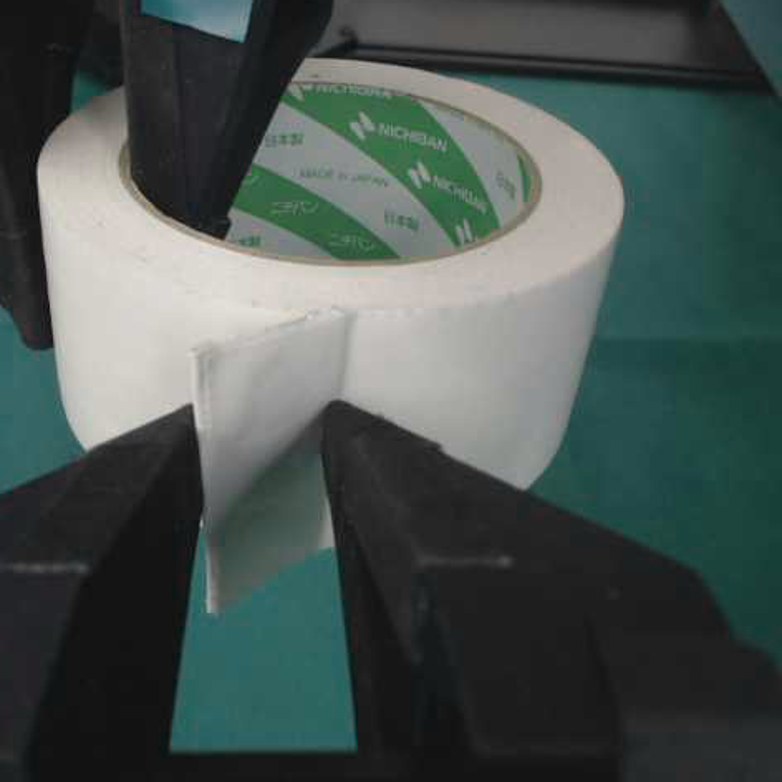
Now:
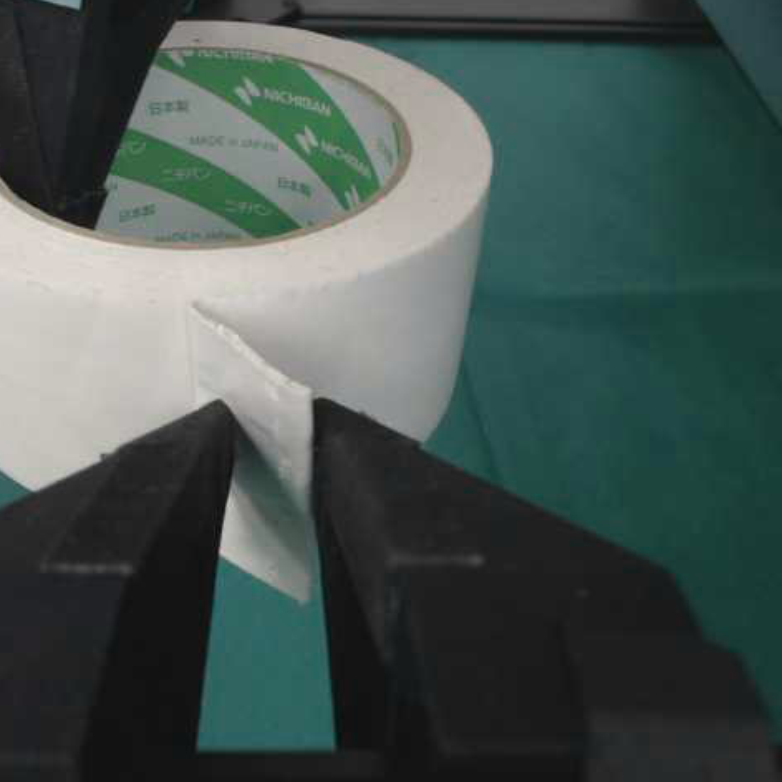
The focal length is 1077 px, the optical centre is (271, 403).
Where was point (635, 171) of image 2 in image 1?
[685, 217]
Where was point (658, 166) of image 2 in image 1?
[709, 213]
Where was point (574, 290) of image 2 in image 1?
[622, 333]
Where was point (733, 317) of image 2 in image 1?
[780, 368]
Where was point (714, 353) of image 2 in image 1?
[761, 404]
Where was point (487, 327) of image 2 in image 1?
hidden
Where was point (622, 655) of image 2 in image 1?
on the gripper
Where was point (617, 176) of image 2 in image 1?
[667, 221]
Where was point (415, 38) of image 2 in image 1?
[469, 74]
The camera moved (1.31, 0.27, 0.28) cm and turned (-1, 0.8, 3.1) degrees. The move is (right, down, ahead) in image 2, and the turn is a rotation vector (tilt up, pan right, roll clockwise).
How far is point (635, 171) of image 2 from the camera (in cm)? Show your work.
In image 1: (685, 217)
Lens distortion: small
Without the rotation = (685, 217) rotated by (1, -0.8, -3.1) degrees = (658, 177)
Disparity in x = 658 - 635 = 23 px
Pixels from centre = 658 - 271 = 387 px
Depth = (focal length * move right - pixels from centre * move ahead) / disparity = (1077 * 1.31 - 387 * 0.28) / 23 = (1410.87 - 108.36) / 23 = 1302.51 / 23 = 56.6 cm
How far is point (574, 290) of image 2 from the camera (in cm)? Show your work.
In image 1: (622, 333)
Lens distortion: small
Without the rotation = (622, 333) rotated by (1, -0.8, -3.1) degrees = (601, 296)
Disparity in x = 601 - 574 = 27 px
Pixels from centre = 601 - 271 = 330 px
Depth = (focal length * move right - pixels from centre * move ahead) / disparity = (1077 * 1.31 - 330 * 0.28) / 27 = (1410.87 - 92.4) / 27 = 1318.47 / 27 = 48.8 cm
